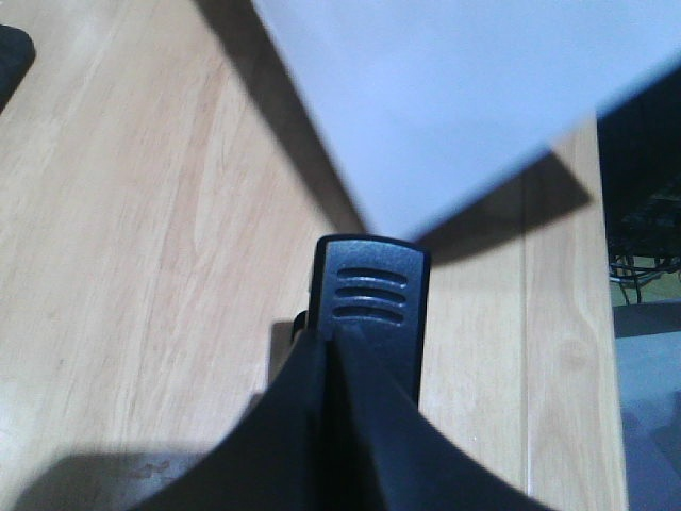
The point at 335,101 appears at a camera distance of 233 mm.
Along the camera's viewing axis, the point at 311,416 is 80 mm out.
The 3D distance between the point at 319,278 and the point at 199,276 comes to 105 mm.
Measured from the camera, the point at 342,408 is 91 mm away.
